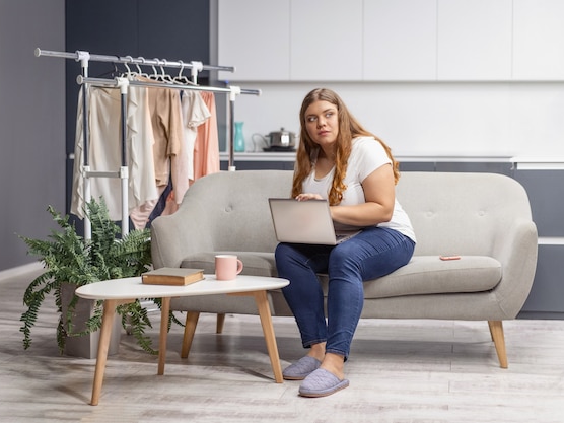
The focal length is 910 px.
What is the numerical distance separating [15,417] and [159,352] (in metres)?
0.66

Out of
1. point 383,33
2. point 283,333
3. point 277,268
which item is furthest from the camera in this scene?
point 383,33

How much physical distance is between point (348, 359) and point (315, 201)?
73 centimetres

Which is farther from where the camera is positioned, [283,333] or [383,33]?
[383,33]

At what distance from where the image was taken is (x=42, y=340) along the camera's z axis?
3873 millimetres

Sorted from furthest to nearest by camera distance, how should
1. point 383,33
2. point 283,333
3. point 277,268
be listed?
point 383,33 → point 283,333 → point 277,268

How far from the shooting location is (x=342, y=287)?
10.1ft

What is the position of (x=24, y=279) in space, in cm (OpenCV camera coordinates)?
(-174, 46, 612)

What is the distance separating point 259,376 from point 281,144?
3.50 meters

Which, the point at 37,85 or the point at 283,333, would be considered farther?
the point at 37,85

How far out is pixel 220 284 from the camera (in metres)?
2.91

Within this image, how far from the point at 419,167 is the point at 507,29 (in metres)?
1.30

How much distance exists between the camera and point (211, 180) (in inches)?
159

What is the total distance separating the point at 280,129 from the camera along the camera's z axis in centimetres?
695

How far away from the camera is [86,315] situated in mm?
3424

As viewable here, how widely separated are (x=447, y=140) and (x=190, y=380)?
4.24 meters

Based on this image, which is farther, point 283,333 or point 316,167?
point 283,333

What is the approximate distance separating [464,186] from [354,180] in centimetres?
76

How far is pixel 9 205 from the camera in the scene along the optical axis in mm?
6241

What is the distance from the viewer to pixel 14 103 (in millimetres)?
6288

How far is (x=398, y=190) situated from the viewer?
390 centimetres

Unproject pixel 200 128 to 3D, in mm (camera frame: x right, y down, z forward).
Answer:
(-443, -451, 4928)

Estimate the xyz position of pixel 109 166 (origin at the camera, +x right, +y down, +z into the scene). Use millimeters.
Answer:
(-899, -232, 4711)
